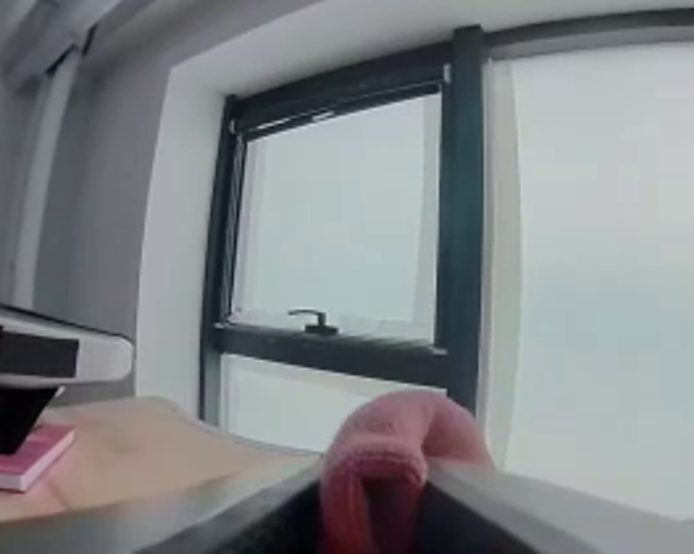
<question>distance from camera to the spot at pixel (x=366, y=114) in millimeters? Number only.</question>
<answer>1181</answer>
<question>distance from camera to the spot at pixel (x=143, y=347) in millimeters? Number only.</question>
<answer>1182</answer>
<question>distance from camera to the spot at pixel (x=303, y=410) in millimeters? Number only.</question>
<answer>1249</answer>
<question>distance from camera to the spot at pixel (x=474, y=510) in millimeters? Number only.</question>
<answer>71</answer>
<question>distance from camera to the spot at pixel (x=390, y=321) in millimeters? Number only.</question>
<answer>1127</answer>
<question>distance from camera to the spot at pixel (x=340, y=143) in millimeters? Number only.</question>
<answer>1233</answer>
<question>Give the depth of the spot at pixel (x=132, y=439) relative to the camera. [millimeters] Number only.</question>
<answer>742</answer>
<question>The spot at pixel (x=143, y=347) from the spot at pixel (x=390, y=321), distance in millimeters? Number only.</question>
<answer>777</answer>
